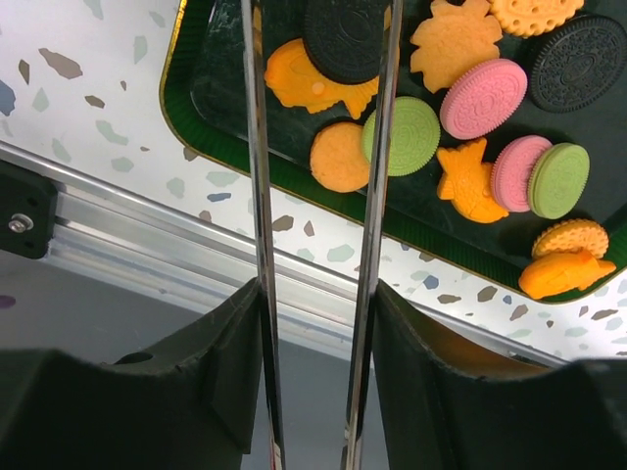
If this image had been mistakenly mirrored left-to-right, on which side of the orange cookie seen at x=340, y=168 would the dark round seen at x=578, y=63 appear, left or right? left
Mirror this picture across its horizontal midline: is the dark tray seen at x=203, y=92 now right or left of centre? left
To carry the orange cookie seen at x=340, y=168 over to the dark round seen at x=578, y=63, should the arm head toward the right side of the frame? yes
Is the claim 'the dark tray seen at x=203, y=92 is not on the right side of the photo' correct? yes
